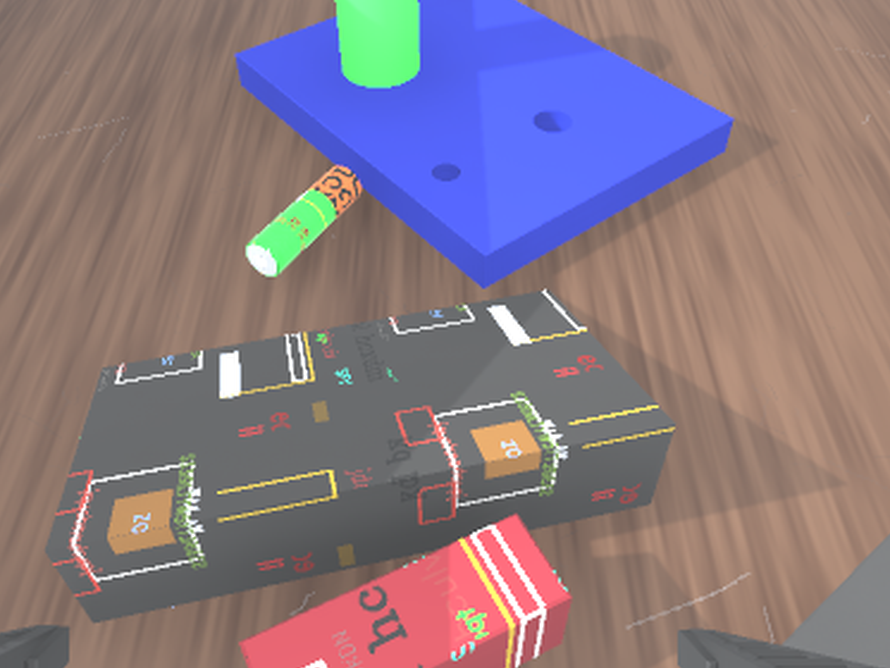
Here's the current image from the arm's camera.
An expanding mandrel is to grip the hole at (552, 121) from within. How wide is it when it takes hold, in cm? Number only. 1.5
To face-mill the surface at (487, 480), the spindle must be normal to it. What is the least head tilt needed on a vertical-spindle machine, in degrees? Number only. 90
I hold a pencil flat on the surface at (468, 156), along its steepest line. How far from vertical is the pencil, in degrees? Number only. 89
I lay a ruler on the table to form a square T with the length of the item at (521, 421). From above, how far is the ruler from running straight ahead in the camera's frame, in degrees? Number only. 14
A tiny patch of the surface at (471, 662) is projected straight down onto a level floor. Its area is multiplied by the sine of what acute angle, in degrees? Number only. 1
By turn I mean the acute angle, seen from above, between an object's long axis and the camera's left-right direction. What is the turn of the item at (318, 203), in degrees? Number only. 60
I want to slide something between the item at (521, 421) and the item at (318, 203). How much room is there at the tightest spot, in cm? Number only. 2.6
